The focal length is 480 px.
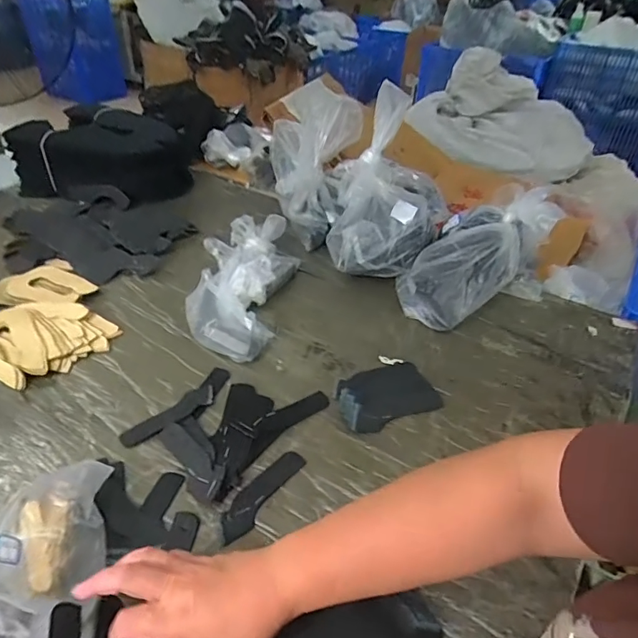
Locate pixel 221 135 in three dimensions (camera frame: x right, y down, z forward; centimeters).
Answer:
(-22.7, -42.7, 111.3)

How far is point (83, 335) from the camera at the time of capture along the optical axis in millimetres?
681

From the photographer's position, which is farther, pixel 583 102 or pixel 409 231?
pixel 583 102

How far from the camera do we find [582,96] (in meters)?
2.275

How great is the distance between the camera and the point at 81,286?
0.772 meters

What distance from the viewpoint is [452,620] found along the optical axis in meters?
0.413

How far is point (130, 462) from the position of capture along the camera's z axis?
53.9cm

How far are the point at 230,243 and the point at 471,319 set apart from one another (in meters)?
0.450

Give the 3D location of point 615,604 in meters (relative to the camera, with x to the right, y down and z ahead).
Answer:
(0.164, 0.158, 0.265)

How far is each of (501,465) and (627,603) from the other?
0.109 m

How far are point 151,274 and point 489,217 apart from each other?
56.8 cm

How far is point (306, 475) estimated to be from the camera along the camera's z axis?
52.8 centimetres

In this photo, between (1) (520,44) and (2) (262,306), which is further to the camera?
(1) (520,44)

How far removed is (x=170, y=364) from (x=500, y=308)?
50.7 cm

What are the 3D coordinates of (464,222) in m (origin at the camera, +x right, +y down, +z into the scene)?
(0.240, -0.159, 0.789)

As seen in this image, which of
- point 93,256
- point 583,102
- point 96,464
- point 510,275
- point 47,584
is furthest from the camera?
point 583,102

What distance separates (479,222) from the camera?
0.775m

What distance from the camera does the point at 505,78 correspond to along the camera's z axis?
1239mm

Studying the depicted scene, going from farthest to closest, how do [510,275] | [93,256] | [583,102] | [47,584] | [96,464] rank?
[583,102], [93,256], [510,275], [96,464], [47,584]

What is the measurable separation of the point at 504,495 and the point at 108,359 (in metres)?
0.537

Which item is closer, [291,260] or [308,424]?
[308,424]

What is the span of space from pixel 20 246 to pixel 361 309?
1.941 feet

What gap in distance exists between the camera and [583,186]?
130.5cm
